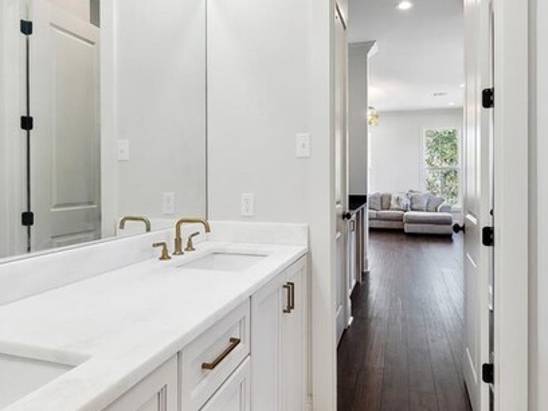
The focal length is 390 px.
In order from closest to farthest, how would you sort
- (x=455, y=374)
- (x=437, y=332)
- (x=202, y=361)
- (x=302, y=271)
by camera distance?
1. (x=202, y=361)
2. (x=302, y=271)
3. (x=455, y=374)
4. (x=437, y=332)

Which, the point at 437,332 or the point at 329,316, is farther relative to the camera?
the point at 437,332

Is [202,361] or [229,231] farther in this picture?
[229,231]

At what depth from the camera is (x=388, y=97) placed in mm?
7999

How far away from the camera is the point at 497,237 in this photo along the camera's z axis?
1.59 meters

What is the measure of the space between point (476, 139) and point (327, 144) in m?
0.78

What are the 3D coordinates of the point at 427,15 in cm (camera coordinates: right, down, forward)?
(158, -195, 391)

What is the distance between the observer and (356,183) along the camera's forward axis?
495cm

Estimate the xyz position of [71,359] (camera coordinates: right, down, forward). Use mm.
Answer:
(-366, 277, 734)

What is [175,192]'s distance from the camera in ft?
6.01

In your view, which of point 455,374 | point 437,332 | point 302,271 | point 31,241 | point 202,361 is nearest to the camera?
point 202,361

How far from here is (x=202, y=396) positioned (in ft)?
3.01

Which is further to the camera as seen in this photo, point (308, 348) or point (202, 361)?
point (308, 348)

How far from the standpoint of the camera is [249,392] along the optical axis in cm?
118

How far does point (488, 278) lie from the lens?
170 cm

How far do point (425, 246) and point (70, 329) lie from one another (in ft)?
21.6

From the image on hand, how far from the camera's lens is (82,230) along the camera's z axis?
54.2 inches

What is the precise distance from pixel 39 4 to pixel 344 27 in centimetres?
224

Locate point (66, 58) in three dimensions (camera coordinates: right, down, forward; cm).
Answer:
(-68, -49, 128)

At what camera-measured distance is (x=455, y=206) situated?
8.84 m

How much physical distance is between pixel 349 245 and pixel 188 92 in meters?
2.04

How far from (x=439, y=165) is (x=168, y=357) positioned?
9.54 m

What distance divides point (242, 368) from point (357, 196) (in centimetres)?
378
